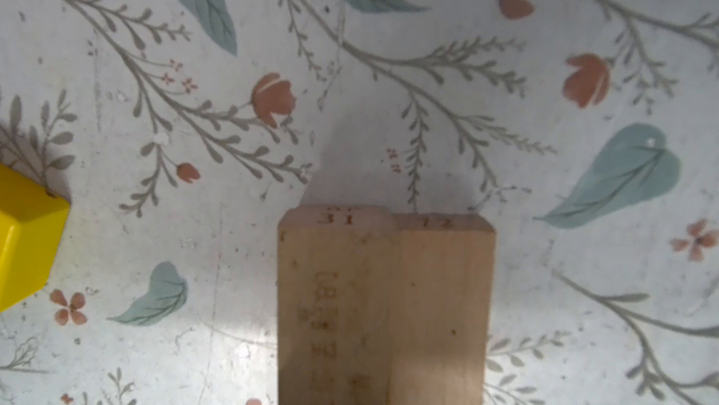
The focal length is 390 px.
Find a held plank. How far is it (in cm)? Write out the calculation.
Location: (328, 332)
Edges: (278, 371), (390, 373)
Size in the image = √((390 − 278)² + (373 − 371)²) = 112 px
Physical size ≈ 2.4 cm
Depth = focal length × physical size / size in the image = 390 × 2.4 / 112 = 8.4 cm
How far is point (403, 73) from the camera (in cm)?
9.8
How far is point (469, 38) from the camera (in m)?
0.095
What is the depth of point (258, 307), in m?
0.117
